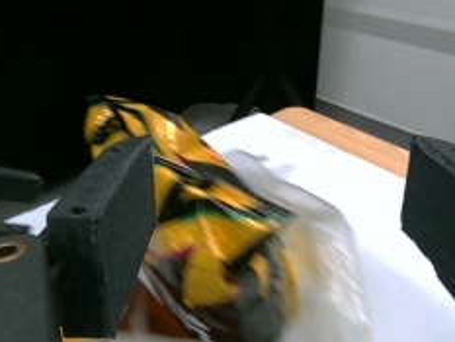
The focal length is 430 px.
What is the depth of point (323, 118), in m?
0.645
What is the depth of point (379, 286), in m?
0.355
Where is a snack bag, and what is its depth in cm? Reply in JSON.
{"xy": [219, 278], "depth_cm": 17.5}
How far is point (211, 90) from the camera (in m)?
1.653
